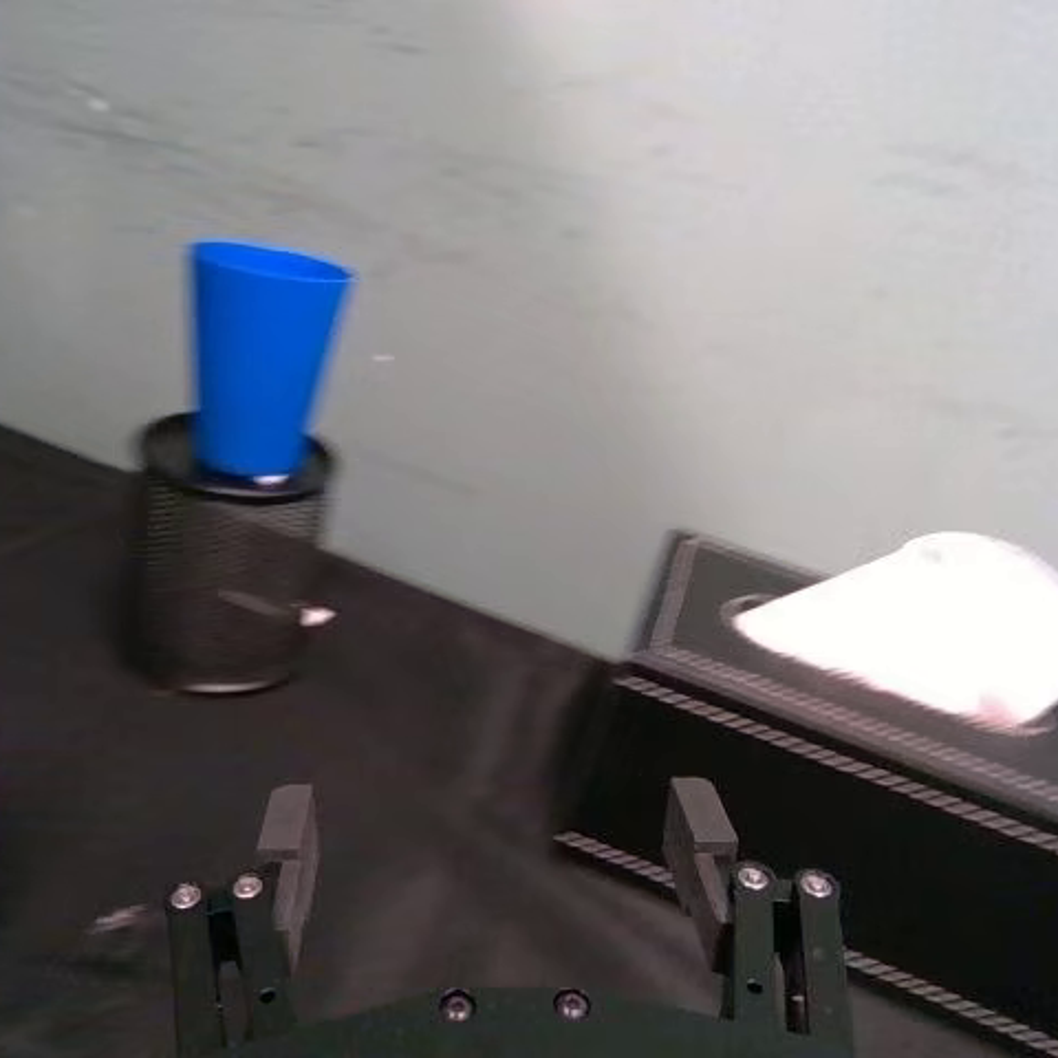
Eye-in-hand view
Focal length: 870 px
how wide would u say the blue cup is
4.8 cm
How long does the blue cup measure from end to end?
9.5 cm
